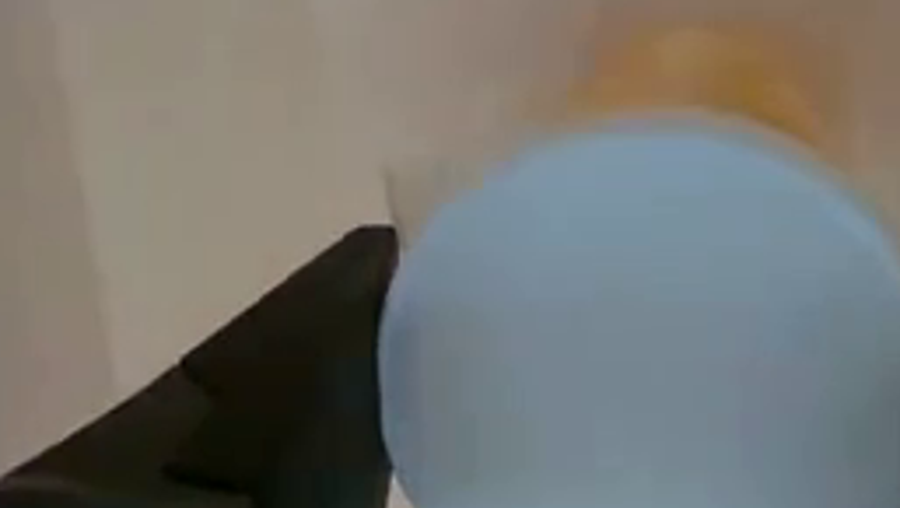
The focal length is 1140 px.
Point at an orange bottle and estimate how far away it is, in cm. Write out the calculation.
Position in the image: (670, 352)
Endpoints: (409, 501), (896, 230)
Size in pixels = sqrt((896 - 409)^2 + (501 - 230)^2) = 557 px
Actual size: about 4.3 cm
Distance from the camera = focal length * actual size / size in pixels = 1140 * 4.3 / 557 = 8.8 cm
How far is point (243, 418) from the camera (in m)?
0.07
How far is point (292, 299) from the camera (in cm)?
9.0
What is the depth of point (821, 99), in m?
0.16
